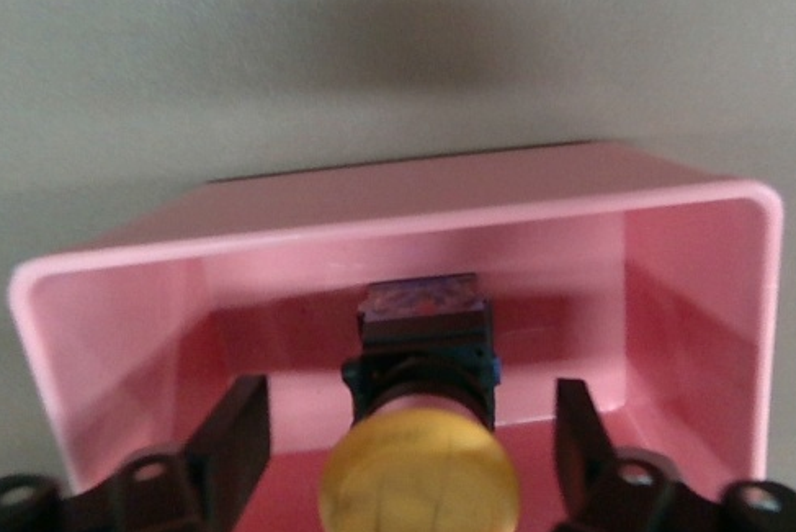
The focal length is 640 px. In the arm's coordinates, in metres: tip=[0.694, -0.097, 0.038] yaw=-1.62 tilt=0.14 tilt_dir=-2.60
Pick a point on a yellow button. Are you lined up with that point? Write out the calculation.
Yellow button: pixel (419, 488)
Going straight down, the gripper lands at: (416, 406)
Offset right in the image ≈ 0.000 m
Offset up in the image ≈ 0.012 m, after correcting for the viewing angle (in raw pixels, the point is below the landing spot)
Image right, in the arm's axes = (cos(yaw), sin(yaw)) = (cos(-1.62), sin(-1.62)) = (-0.049, -0.999)
Image up, in the arm's axes = (-sin(yaw), cos(yaw)) = (0.999, -0.049)
Move = offset right · image right + offset up · image up = 0.000 · (-0.049, -0.999) + 0.012 · (0.999, -0.049) = (0.012, -0.001) m
New position = tip + move = (0.694, -0.097) + (0.012, -0.001) = (0.706, -0.098) m
Length of the move = √(0.012² + (-0.001)²) = 0.012 m
Lined up (within 0.02 m)? 0.012 < 0.02, so yes
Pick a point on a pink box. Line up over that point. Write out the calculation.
Pink box: pixel (623, 262)
Going straight down, the gripper lands at: (416, 406)
Offset right in the image ≈ 0.067 m
Offset up in the image ≈ 0.021 m
Image right, in the arm's axes = (cos(yaw), sin(yaw)) = (cos(-1.62), sin(-1.62)) = (-0.049, -0.999)
Image up, in the arm's axes = (-sin(yaw), cos(yaw)) = (0.999, -0.049)
Move = offset right · image right + offset up · image up = 0.067 · (-0.049, -0.999) + 0.021 · (0.999, -0.049) = (0.018, -0.068) m
New position = tip + move = (0.694, -0.097) + (0.018, -0.068) = (0.712, -0.165) m
Length of the move = √(0.018² + (-0.068)²) = 0.070 m
Lined up before moving (within 0.02 m)? 0.070 ≥ 0.02, so no
